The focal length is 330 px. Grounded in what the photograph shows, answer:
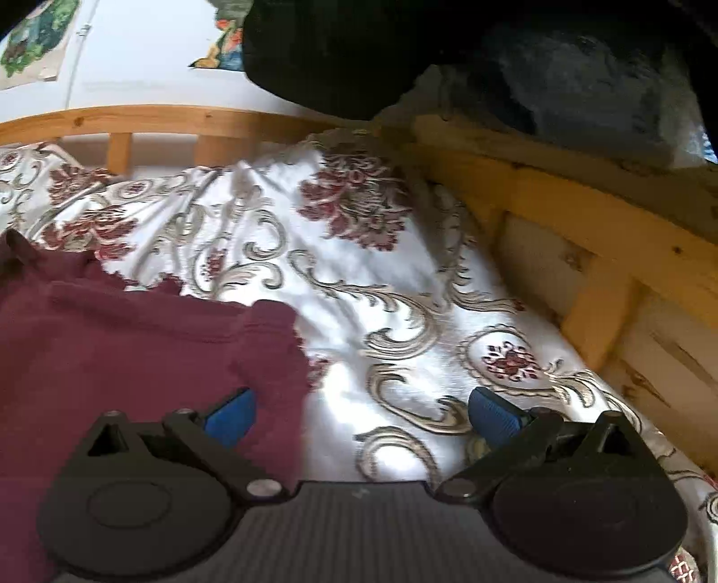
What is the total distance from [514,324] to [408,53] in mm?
296

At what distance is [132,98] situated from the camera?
433 mm

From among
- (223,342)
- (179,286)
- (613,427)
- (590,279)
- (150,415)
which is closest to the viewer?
(613,427)

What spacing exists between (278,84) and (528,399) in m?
0.40

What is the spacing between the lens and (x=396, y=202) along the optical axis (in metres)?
0.36

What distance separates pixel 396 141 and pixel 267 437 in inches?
21.90

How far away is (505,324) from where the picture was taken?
0.23m

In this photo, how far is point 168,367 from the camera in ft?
0.60

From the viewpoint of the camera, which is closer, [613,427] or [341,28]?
[613,427]

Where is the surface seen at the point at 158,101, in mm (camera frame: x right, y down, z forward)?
(-398, -410, 456)

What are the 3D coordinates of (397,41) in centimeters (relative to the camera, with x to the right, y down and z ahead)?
(3.5, -28.0, 25.7)

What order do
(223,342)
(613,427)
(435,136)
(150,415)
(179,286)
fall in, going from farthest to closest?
(435,136)
(179,286)
(223,342)
(150,415)
(613,427)

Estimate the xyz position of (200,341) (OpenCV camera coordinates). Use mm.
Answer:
(-108, 19, 201)

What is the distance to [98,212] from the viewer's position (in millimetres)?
325

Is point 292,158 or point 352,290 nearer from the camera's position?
point 352,290

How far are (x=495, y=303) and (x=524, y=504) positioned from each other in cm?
21.7

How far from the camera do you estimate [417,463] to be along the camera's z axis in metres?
0.11

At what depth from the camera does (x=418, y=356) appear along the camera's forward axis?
210 mm

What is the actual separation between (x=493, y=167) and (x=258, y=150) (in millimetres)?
403

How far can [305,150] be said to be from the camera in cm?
42.2

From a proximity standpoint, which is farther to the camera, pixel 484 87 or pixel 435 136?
pixel 435 136

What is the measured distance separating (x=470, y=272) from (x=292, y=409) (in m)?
0.21

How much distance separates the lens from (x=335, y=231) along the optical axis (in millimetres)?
349
